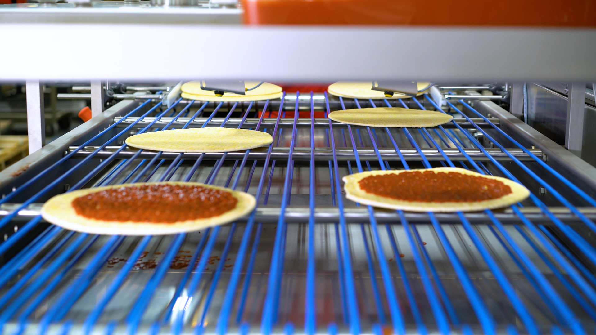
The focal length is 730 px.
Is the surface at <313, 37> or the machine leg post seen at <35, 115> the nearer one?
the surface at <313, 37>
Need to know the nearer one: the round pizza crust seen at <86, 225> or the surface at <67, 53>.
the surface at <67, 53>
Guess how far the surface at <143, 53> is from the lens. No need to be exact.
818 millimeters
The surface at <158, 225> is how far from the camera? No need to be exact.
1037 millimeters
